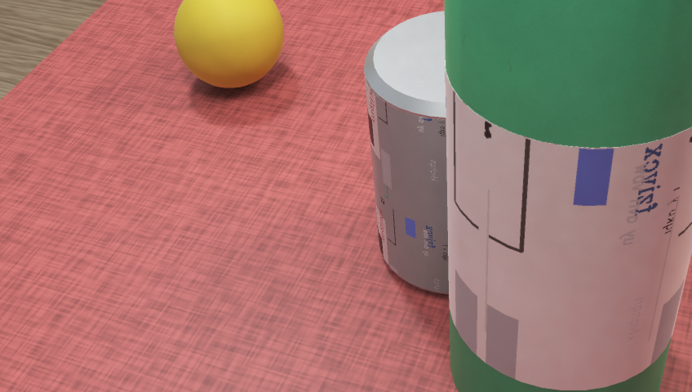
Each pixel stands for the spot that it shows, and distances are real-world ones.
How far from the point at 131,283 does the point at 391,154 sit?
0.152 metres

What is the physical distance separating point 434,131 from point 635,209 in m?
0.103

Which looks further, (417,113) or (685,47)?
(417,113)

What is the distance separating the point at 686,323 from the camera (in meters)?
0.411

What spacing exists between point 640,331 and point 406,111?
119mm

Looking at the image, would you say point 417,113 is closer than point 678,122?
No

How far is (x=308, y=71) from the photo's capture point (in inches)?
22.67

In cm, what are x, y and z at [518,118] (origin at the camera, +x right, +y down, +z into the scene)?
(4.9, -2.2, 27.0)

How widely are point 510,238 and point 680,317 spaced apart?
0.151 m

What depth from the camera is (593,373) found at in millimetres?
337

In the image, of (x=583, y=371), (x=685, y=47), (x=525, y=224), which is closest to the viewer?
(x=685, y=47)

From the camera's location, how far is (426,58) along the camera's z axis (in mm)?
384

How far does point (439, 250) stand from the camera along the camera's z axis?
0.411 meters

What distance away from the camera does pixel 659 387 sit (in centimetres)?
38.1

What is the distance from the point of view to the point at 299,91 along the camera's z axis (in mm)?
562

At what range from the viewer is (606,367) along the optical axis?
0.335 m

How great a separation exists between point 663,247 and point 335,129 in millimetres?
260

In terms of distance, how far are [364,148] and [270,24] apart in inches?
3.56

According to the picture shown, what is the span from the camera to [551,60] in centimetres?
25.1

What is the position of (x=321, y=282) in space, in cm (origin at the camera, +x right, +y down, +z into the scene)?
(-1.2, 4.1, 44.8)

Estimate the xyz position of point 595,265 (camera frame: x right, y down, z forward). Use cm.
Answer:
(7.9, 2.2, 29.9)

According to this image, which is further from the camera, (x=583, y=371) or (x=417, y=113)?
(x=417, y=113)

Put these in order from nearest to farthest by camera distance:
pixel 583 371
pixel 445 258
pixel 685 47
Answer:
pixel 685 47
pixel 583 371
pixel 445 258
